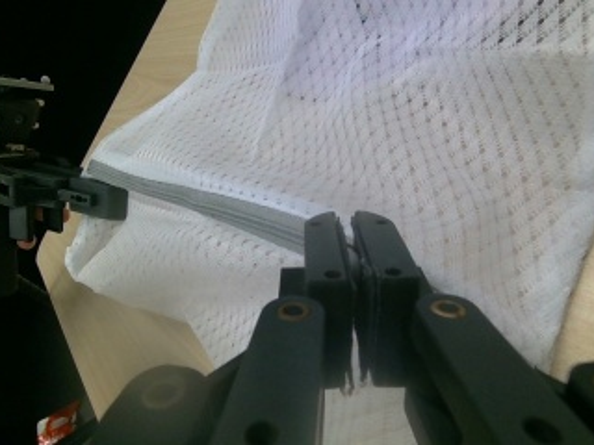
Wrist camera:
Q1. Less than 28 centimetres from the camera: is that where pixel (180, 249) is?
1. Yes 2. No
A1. 1.

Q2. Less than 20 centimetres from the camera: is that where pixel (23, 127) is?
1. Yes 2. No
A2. 2.

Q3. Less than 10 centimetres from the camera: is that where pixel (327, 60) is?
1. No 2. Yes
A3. 1.

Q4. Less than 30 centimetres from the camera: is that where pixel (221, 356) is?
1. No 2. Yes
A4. 2.

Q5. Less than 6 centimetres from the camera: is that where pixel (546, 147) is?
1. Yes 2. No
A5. 2.

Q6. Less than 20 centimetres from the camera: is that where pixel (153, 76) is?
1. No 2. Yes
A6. 1.

